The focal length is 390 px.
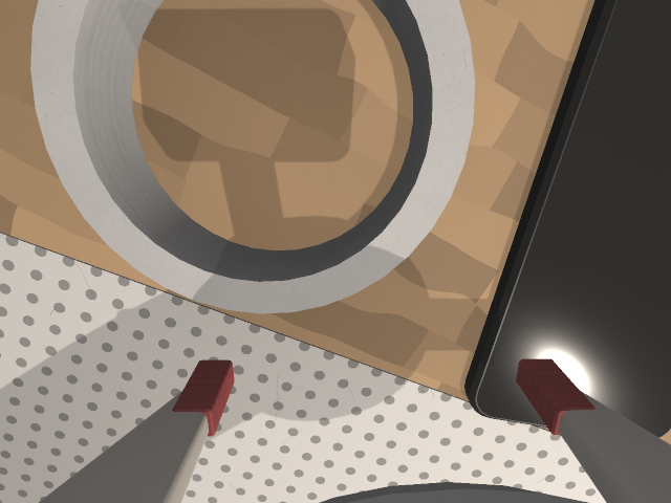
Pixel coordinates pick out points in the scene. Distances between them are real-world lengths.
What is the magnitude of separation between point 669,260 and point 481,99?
0.069 m

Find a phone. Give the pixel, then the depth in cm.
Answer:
[594,235], 10.7 cm

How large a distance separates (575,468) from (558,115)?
124 millimetres

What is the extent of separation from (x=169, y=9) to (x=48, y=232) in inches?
2.88

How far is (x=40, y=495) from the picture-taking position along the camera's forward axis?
0.151m

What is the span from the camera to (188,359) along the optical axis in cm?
13.1

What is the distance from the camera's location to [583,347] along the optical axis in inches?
4.64

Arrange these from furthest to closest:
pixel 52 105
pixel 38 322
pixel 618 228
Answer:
1. pixel 38 322
2. pixel 618 228
3. pixel 52 105

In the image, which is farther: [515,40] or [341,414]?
[341,414]

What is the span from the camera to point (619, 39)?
0.092m

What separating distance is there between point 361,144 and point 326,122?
0.011 metres

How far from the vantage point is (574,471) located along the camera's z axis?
0.143 m

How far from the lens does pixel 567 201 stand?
104 millimetres

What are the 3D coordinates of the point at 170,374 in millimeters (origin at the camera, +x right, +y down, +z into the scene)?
(-56, 42, 133)

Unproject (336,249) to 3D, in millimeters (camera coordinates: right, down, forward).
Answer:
(0, 0, 106)

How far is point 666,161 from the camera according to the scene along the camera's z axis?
100mm

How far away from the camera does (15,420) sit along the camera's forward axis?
0.459ft

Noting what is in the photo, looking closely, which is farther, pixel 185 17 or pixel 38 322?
pixel 38 322
